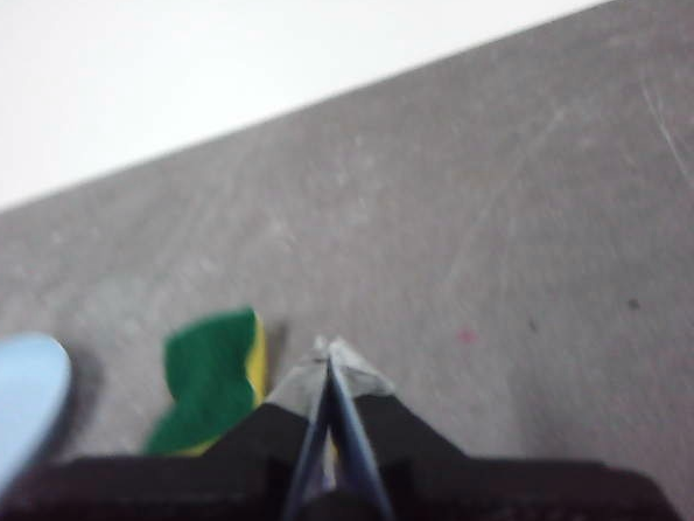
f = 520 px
Q: Can you confirm the sponge at (216, 356) lies to the right of the end effector? (Y/N)
A: N
Q: How much higher or lower than the tool line is the sponge at (216, 356), as seen by the wrist camera?
A: Roughly 10.7 cm down.
Q: Is the gripper going to be short of the sponge at (216, 356) even after moving 7.2 cm in the direction it points? (Y/N)
A: Y
